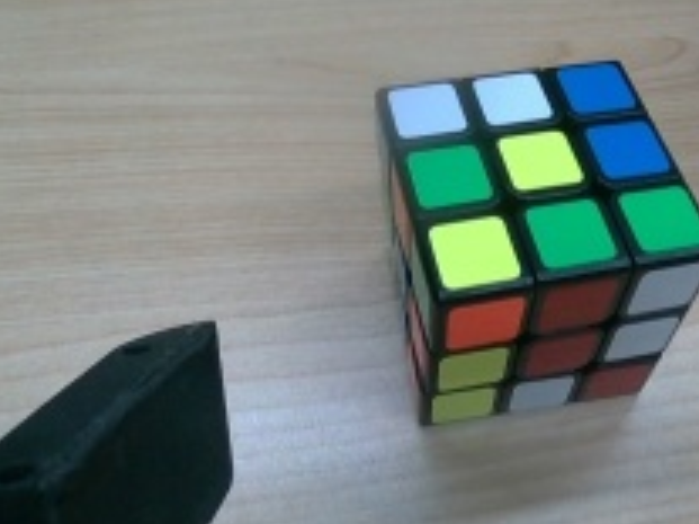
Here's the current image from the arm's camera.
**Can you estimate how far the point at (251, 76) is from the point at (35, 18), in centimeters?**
~7.8 centimetres

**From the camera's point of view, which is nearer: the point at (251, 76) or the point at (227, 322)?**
the point at (227, 322)

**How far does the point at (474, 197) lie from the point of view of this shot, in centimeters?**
~13.8 centimetres

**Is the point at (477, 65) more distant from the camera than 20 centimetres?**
yes

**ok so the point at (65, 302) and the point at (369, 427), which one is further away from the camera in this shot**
the point at (65, 302)

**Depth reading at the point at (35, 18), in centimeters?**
~26.9 centimetres

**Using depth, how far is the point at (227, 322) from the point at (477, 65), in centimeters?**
~12.2 centimetres

